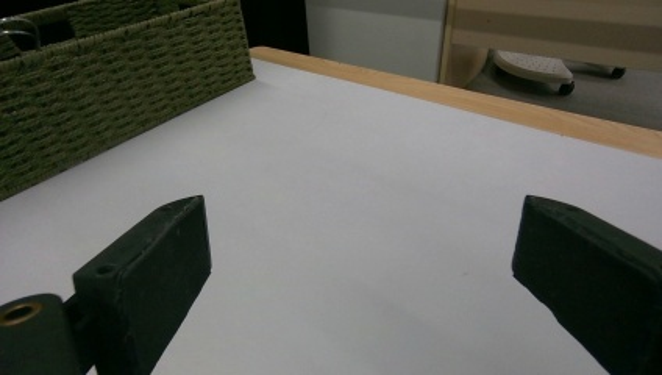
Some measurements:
the basket at pixel 117,71 depth (from camera): 15.3 in.
estimated depth of the surface at 49,102: 13.8 in.
lens-to-surface at 400,225 distance: 10.9 in.
the surface at 620,89 depth estimate: 62.6 in.
the surface at 522,307/the surface at 439,60 closer to camera: The surface at 522,307.
d(the basket at pixel 117,71, the surface at 400,225): 14.3 in.
